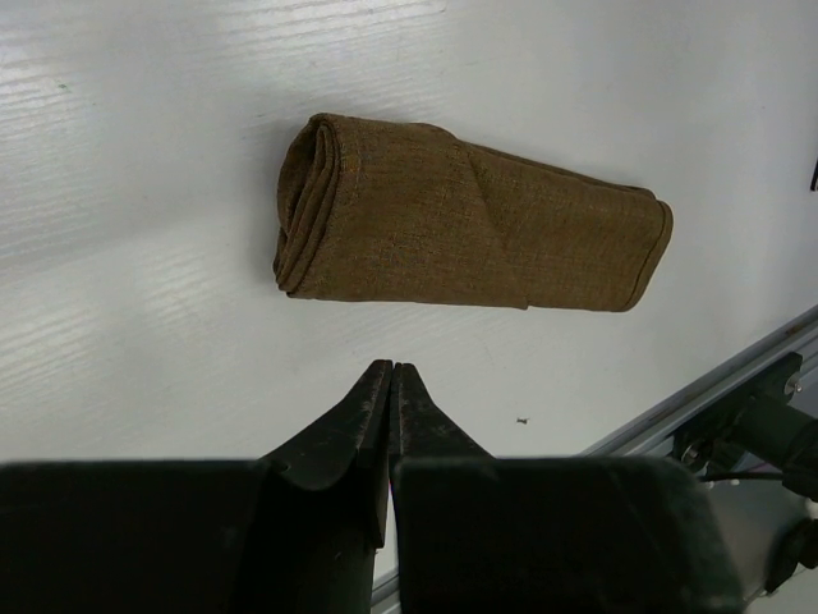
how far the cloth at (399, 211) from gripper fingers 10.7 centimetres.
